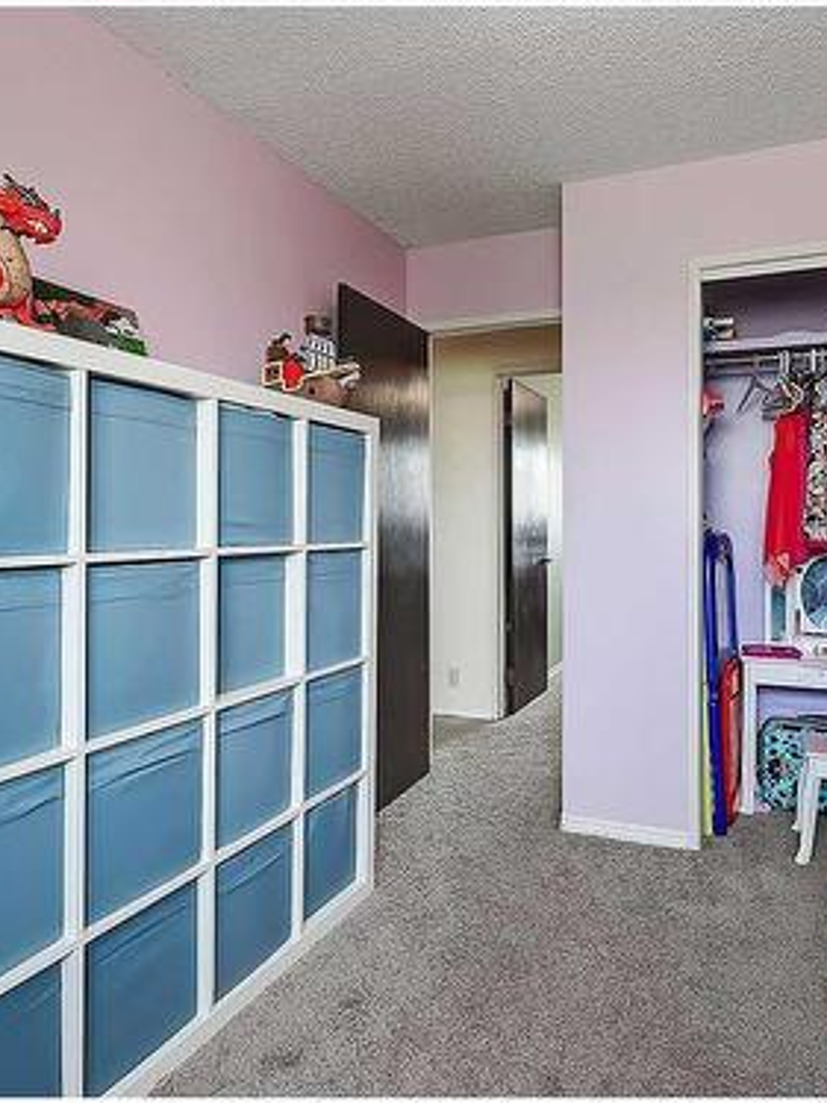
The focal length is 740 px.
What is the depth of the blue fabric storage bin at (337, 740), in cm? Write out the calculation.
Edges: (334, 673), (334, 783)
Real span ≈ 32.4 cm
Span in the image = 783 - 673 = 110 px
Distance from the camera = focal length * real span / span in the image = 740 * 32.4 / 110 = 218.0 cm
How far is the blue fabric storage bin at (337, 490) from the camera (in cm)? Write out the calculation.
Edges: (338, 427), (335, 543)
Real span ≈ 34.0 cm
Span in the image = sqrt((338 - 335)^2 + (543 - 427)^2) = 116 px
Distance from the camera = focal length * real span / span in the image = 740 * 34.0 / 116 = 216.9 cm
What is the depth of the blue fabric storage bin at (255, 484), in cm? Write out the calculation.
Edges: (254, 409), (253, 545)
Real span ≈ 33.9 cm
Span in the image = sqrt((254 - 253)^2 + (545 - 409)^2) = 136 px
Distance from the camera = focal length * real span / span in the image = 740 * 33.9 / 136 = 184.5 cm
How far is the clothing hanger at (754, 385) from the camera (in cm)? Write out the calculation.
Edges: (758, 362), (739, 413)
Real span ≈ 23.7 cm
Span in the image = sqrt((758 - 739)^2 + (413 - 362)^2) = 54 px
Distance from the camera = focal length * real span / span in the image = 740 * 23.7 / 54 = 324.8 cm
